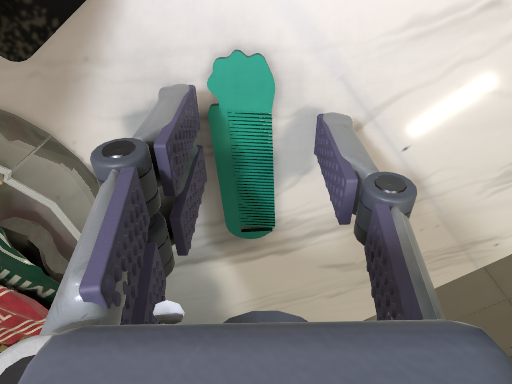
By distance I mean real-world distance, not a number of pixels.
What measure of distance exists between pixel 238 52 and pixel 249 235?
4.10 inches

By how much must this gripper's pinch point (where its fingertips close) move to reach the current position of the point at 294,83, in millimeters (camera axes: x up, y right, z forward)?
(35, 16, 23)

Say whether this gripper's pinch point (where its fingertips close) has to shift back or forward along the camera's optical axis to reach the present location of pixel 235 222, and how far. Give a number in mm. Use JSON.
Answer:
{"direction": "forward", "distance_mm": 69}

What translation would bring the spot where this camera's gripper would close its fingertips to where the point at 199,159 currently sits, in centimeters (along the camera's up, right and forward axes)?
(0.0, -2.4, 1.1)

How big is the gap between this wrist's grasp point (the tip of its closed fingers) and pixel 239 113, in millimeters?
39

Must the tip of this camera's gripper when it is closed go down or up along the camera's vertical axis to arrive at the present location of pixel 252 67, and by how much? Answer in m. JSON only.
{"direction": "up", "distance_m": 0.040}

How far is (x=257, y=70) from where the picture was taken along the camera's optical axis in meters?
0.149

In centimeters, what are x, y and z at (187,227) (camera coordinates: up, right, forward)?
(-1.2, -2.3, 11.8)

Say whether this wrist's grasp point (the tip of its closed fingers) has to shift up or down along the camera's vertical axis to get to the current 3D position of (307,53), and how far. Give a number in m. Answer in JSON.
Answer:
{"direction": "up", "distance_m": 0.045}

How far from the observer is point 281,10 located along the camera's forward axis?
138 millimetres

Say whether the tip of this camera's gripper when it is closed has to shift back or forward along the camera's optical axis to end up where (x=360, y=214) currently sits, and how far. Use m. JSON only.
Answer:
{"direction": "back", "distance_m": 0.029}

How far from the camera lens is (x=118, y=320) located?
0.062 meters

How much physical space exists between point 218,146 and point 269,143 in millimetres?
25

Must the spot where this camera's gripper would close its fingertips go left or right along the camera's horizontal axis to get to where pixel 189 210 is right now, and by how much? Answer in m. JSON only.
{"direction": "left", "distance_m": 0.025}

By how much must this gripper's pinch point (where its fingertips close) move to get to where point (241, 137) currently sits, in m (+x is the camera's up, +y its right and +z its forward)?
(0.013, -0.008, 0.037)

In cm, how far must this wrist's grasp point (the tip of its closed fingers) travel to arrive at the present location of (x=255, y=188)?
5.7

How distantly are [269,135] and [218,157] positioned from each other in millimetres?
28

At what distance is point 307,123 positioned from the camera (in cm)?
16.7

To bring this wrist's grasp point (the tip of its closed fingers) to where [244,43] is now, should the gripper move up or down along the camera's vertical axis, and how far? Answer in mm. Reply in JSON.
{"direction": "up", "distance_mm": 48}

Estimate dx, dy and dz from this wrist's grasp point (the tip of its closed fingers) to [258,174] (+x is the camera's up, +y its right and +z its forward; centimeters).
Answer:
(-0.4, 0.0, 5.0)
